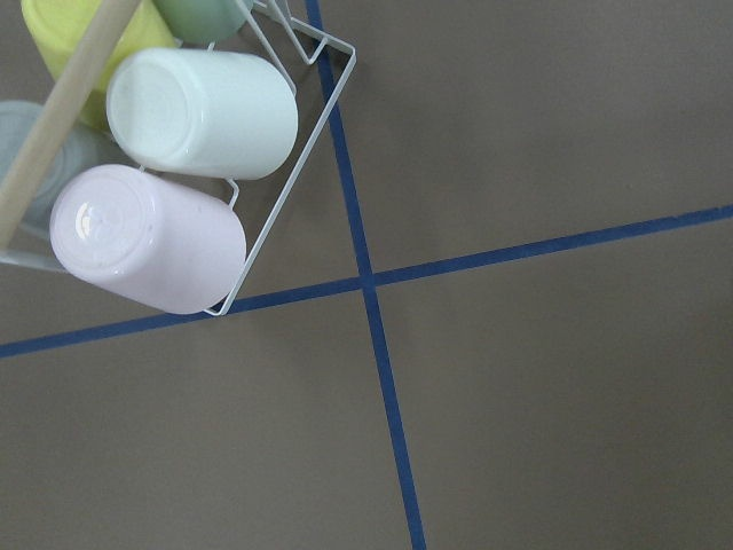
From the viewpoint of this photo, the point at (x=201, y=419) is 40cm away.
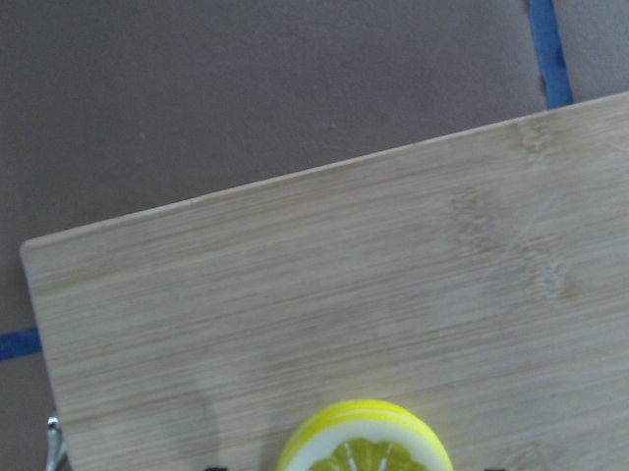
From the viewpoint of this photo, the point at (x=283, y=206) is 17cm away.
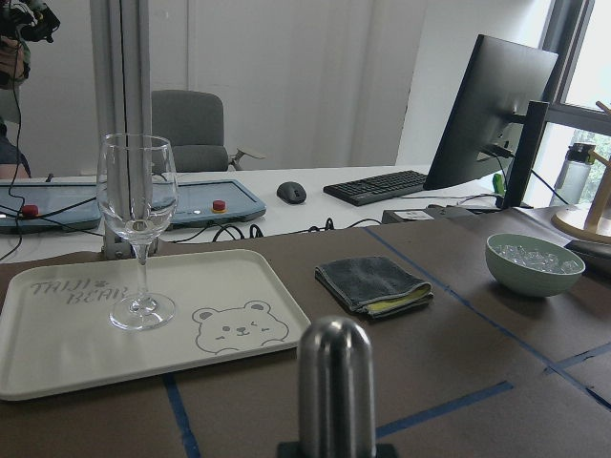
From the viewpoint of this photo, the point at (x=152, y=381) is 41cm away.
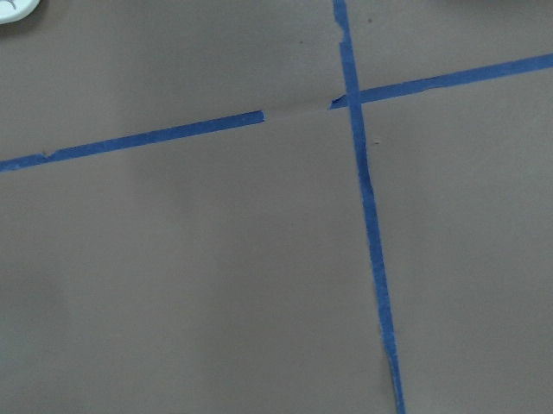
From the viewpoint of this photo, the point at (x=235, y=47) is 32cm away.
